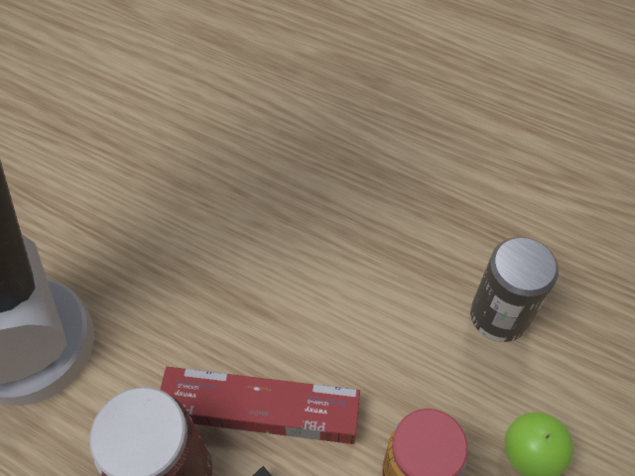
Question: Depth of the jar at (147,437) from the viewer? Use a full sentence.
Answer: Seen from the camera, the jar at (147,437) lies at a depth of 57.4 centimeters.

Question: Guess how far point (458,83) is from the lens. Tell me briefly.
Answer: The camera's distance to point (458,83) comes out to 97.0 centimeters.

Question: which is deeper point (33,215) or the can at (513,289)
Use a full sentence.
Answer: In terms of distance to the camera, between point (33,215) and the can at (513,289) the larger belongs to point (33,215).

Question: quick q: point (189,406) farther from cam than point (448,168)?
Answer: No.

